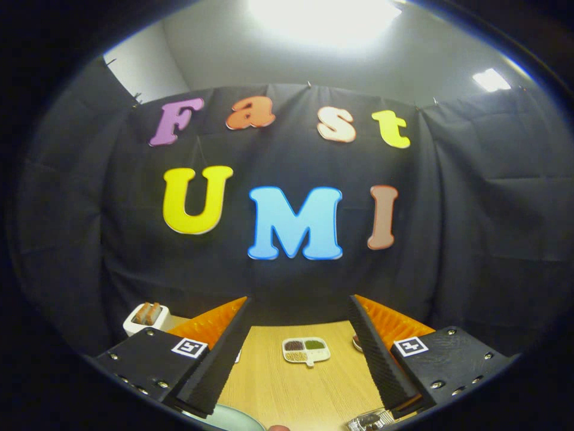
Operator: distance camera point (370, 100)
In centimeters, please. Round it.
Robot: 88
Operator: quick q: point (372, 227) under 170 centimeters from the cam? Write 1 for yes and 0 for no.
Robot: 1
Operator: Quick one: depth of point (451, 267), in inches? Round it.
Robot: 24
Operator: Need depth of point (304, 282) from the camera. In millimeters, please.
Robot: 723
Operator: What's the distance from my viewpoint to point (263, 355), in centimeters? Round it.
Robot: 49
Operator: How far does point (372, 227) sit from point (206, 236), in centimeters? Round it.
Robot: 68
